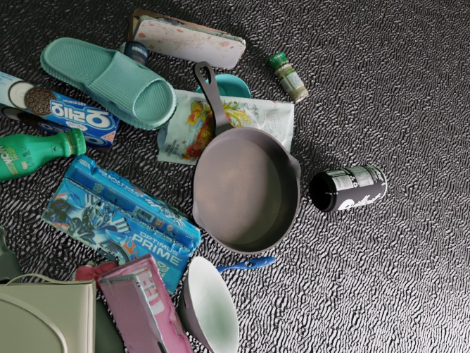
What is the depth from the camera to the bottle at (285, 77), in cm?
136.4
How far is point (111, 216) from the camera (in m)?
1.010
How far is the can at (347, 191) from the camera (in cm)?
129.2
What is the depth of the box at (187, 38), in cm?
126.7
